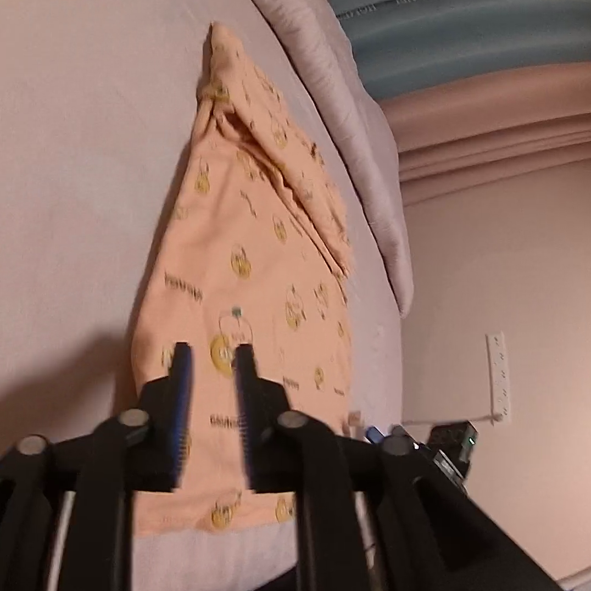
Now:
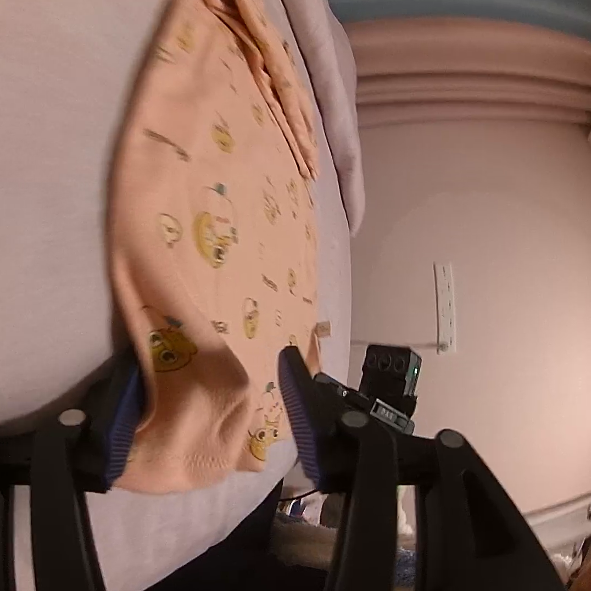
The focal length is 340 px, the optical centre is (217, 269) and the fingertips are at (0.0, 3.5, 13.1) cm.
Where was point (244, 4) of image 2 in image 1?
[256, 132]
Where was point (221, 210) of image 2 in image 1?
[237, 330]
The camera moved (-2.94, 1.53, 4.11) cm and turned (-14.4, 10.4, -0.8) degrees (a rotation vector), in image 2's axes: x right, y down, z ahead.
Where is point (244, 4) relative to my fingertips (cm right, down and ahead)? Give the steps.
Same point in image 1: (256, 132)
Lens distortion: too large to triangulate
Depth ≈ 19.1 cm
Right of the camera ≈ 2.0 cm
Down from the camera ≈ -19.4 cm
Offset = (right, down, depth) - fingertips = (2.0, -19.4, 19.1) - (0.0, 3.5, 13.1) = (2.0, -22.9, 6.0) cm
Would closing now pinch that exact spot? no
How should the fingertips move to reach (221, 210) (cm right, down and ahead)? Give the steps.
Same point in image 1: (237, 330)
Lens distortion: small
Without the rotation = (237, 330) rotated by (14.4, -10.4, 0.8) degrees = (175, 244)
Shift in x = 175 - 221 = -46 px
Pixels from centre = 175 - 217 = -42 px
Depth = (focal length × move right - pixels from centre × move ahead) / shift = (340 × (-2.94) - (-42) × 4.11) / (-46) = (-999.6 - (-172.62)) / (-46) = -826.98 / (-46) = 18.0 cm
Right of the camera = (x - centre x) × depth / focal length = (221 - 217) × 18.0 / 340 = 0.2 cm
Down from the camera = (y - centre y) × depth / focal length = (210 - 269) × 18.0 / 340 = -3.1 cm
Offset = (right, down, depth) - fingertips = (0.2, -3.1, 18.0) - (0.0, 3.5, 13.1) = (0.2, -6.6, 4.9) cm
Would closing now pinch that exact spot? no
